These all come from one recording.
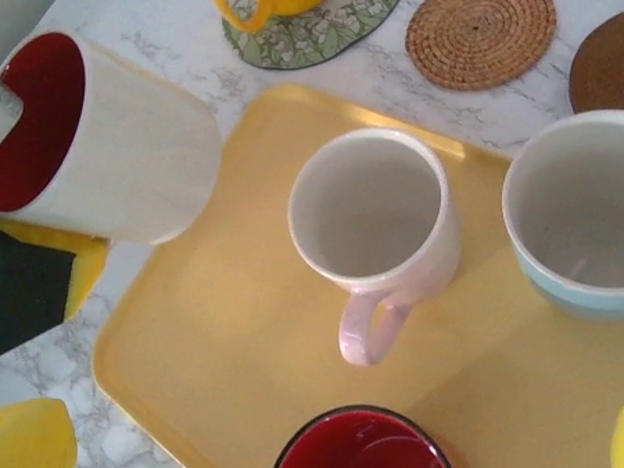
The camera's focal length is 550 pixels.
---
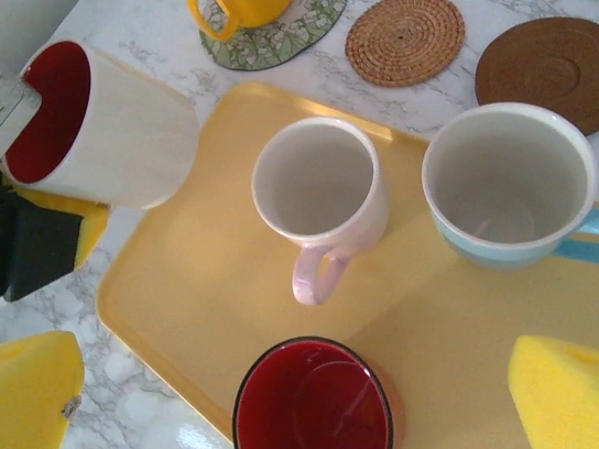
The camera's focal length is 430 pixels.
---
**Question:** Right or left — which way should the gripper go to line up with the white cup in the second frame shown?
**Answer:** left

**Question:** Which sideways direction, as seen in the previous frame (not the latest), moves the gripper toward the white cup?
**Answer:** left

